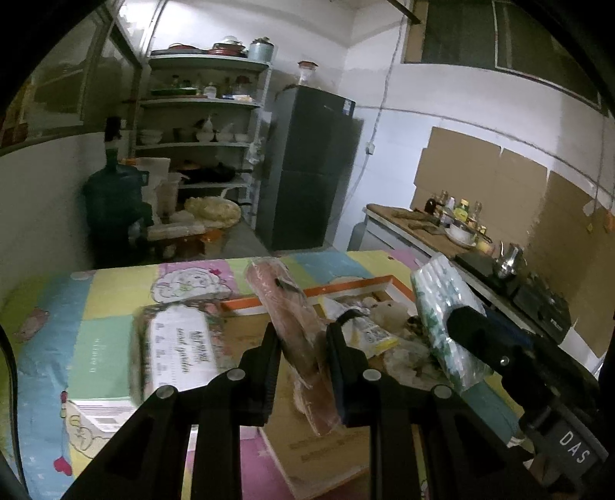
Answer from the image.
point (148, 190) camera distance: 98.2 centimetres.
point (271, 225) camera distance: 204.5 centimetres.
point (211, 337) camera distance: 19.3 centimetres.
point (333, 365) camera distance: 9.0 centimetres.
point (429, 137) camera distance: 134.2 centimetres.
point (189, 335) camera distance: 18.5 centimetres.
